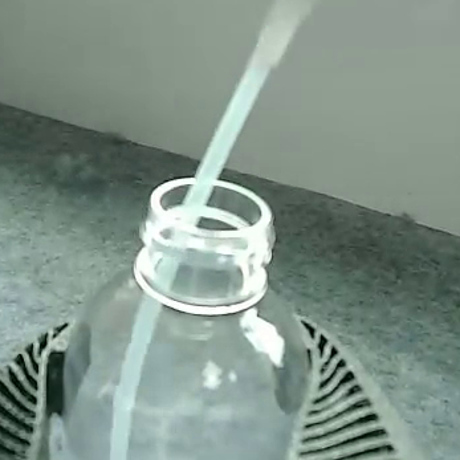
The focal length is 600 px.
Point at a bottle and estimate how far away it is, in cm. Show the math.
Position in the image: (222, 389)
Opposite edges: (66, 353), (307, 365)
Apparent span = sqrt((307 - 66)^2 + (365 - 353)^2) = 241 px
True span ≈ 4.6 cm
Distance = focal length * true span / apparent span = 600 * 4.6 / 241 = 11.5 cm
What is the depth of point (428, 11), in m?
0.389
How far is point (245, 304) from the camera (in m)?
0.110
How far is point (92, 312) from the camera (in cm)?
11.8
